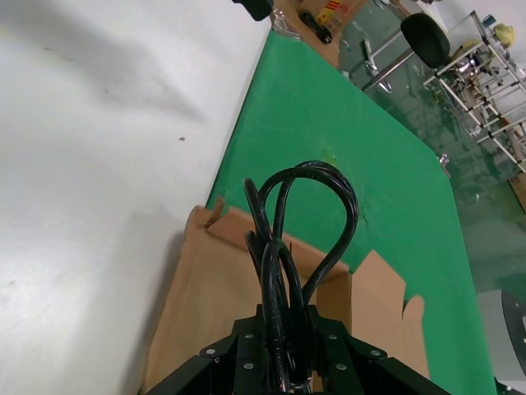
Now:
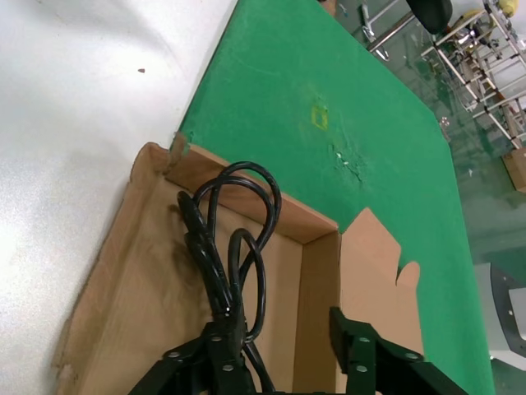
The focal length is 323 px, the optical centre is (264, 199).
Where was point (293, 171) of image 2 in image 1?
[308, 217]
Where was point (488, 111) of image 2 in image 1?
[492, 136]
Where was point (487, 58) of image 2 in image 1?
[488, 85]
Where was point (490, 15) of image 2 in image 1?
[488, 46]
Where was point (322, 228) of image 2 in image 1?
[334, 270]
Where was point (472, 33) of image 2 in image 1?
[472, 62]
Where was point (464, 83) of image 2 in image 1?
[467, 110]
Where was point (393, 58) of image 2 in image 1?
[396, 89]
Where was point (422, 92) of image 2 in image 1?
[426, 119]
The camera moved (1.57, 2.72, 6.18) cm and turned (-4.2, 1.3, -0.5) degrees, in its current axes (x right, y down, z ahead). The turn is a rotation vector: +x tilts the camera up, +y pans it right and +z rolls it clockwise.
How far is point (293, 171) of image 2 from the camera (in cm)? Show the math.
In image 1: (308, 217)
Lens distortion: small
Without the rotation = (308, 217) rotated by (4.2, -1.3, 0.5) degrees = (300, 194)
Parallax in y = 194 - 171 = 23 px
Pixels from centre = 194 - 199 = -5 px
Depth = (focal length * move down - pixels from centre * move ahead) / parallax = (323 * 2.72 - (-5) * 6.18) / 23 = (878.56 - (-30.9)) / 23 = 909.46 / 23 = 39.5 cm
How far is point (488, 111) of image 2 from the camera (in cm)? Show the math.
In image 1: (492, 136)
Lens distortion: small
Without the rotation = (492, 136) rotated by (4.2, -1.3, 0.5) degrees = (486, 114)
Parallax in y = 114 - 111 = 3 px, too small to triangulate
Estimated depth ≈ 427.8 cm
